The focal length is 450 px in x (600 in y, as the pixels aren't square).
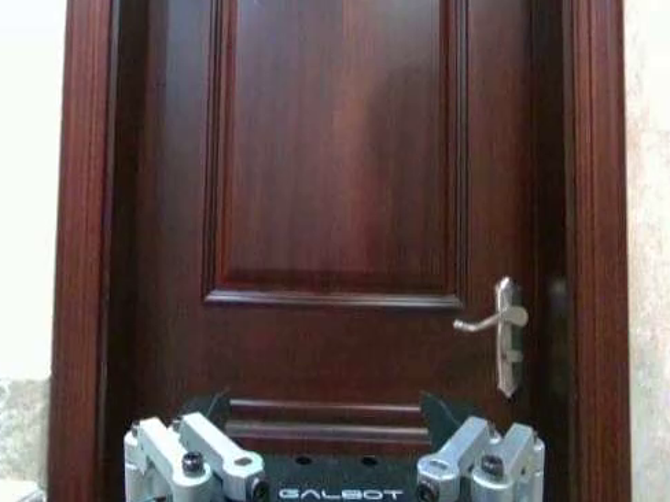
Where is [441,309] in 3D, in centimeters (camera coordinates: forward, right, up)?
(76.9, 17.6, -7.4)

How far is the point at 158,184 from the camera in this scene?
75.9 centimetres

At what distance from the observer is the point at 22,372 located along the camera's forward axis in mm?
629

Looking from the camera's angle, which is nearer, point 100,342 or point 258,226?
point 100,342

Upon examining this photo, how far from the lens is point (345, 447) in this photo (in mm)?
746

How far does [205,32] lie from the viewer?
778 millimetres

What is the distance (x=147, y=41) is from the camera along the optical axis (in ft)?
2.527

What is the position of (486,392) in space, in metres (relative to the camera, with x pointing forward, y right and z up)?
(0.765, 0.250, -0.177)

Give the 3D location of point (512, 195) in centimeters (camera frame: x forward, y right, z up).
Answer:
(78.5, 29.8, 7.0)

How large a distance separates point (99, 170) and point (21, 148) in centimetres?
14.1

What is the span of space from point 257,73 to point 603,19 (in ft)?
1.756

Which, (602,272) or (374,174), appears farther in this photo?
(374,174)

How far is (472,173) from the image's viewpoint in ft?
2.573

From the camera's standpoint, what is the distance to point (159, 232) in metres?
0.755

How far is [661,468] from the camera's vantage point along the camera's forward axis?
26.48 inches

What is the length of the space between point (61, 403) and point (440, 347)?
0.590 meters

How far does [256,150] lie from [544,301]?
1.664ft

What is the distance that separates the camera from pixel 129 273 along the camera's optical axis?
719 mm

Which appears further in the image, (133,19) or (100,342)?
(133,19)

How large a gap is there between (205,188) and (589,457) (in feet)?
2.160

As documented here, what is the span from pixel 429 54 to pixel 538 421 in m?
0.487
